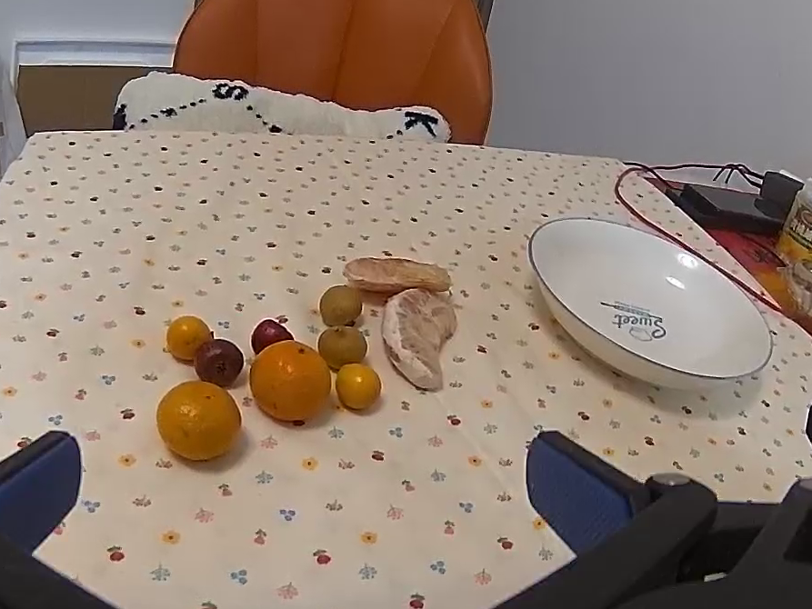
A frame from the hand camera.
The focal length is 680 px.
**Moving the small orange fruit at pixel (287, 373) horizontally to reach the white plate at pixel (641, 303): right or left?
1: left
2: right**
2

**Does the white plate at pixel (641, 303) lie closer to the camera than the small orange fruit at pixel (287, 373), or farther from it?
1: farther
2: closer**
1

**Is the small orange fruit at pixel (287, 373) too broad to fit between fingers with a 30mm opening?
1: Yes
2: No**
1

